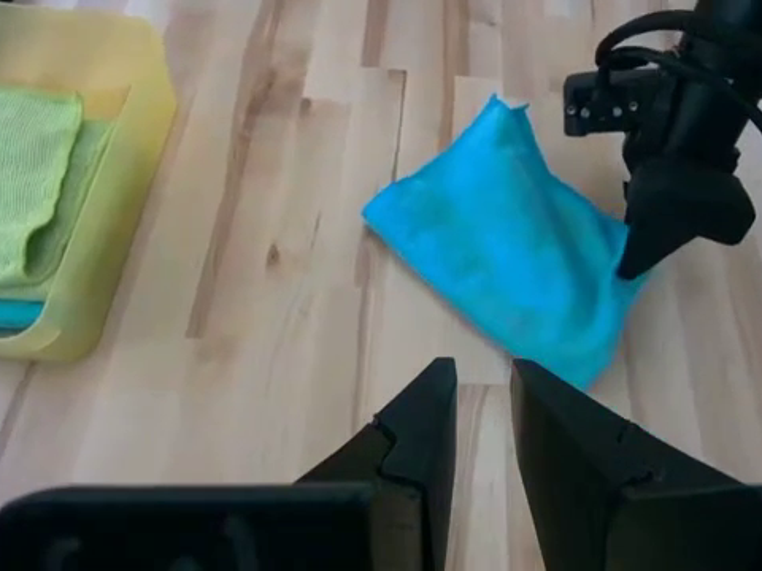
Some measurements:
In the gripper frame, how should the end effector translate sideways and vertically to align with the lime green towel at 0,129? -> left by 29.7 cm, up by 4.1 cm
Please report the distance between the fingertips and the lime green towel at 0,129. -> 39.2 cm
